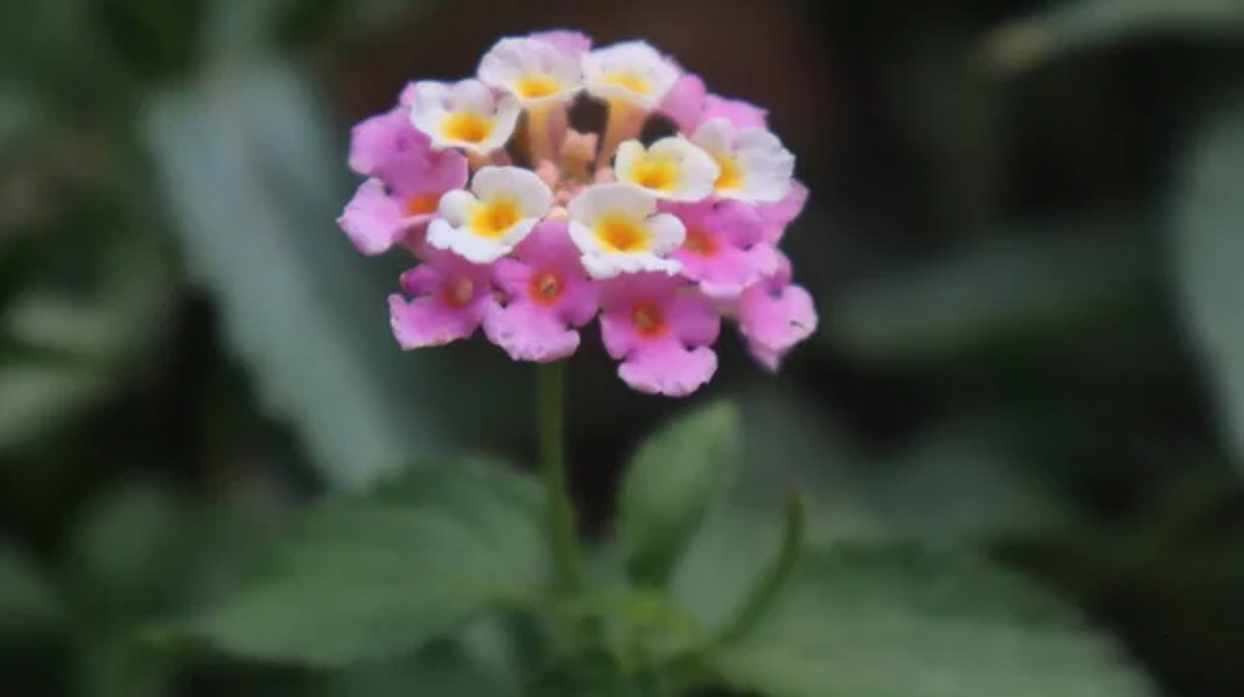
Length of the straight line joining the green leaf near (312, 281) and the yellow and white floret near (490, 214) (cm)? Roughly is fine. Tell me briefly. Around 8 centimeters, point to point.
What's the camera depth reading for the green stem near (558, 476) (cm)? Roughly is fine. Answer in a sentence. I'd say 17 centimeters.
Estimate depth: pixel (106, 177). Answer in cm. Roughly is fine. Tell me briefly. Around 26 centimeters.
